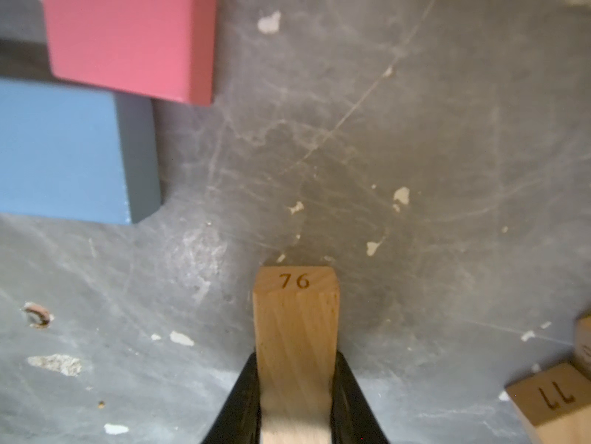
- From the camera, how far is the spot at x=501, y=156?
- 0.071 m
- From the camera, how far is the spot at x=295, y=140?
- 0.068 m
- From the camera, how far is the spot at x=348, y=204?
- 0.074 m
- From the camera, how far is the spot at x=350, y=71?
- 0.063 m
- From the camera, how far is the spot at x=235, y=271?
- 0.081 m
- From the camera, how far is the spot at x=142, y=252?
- 0.078 m
